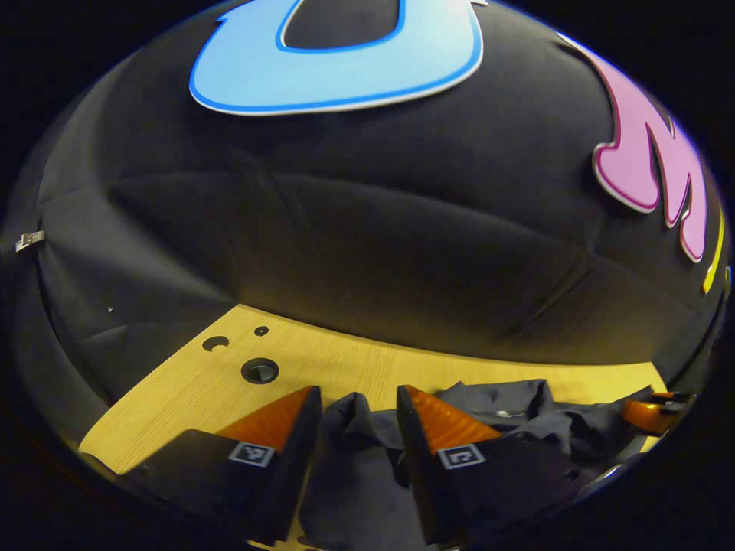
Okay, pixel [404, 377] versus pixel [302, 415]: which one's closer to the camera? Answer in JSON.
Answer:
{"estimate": "pixel [302, 415]"}
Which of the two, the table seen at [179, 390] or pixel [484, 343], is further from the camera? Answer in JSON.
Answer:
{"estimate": "pixel [484, 343]"}
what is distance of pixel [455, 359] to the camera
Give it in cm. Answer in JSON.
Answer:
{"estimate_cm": 34.9}
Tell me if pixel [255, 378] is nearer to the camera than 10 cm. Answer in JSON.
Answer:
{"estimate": false}
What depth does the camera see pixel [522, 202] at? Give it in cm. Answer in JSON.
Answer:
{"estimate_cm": 16.2}
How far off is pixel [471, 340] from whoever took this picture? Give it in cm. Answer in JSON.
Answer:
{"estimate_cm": 31.0}
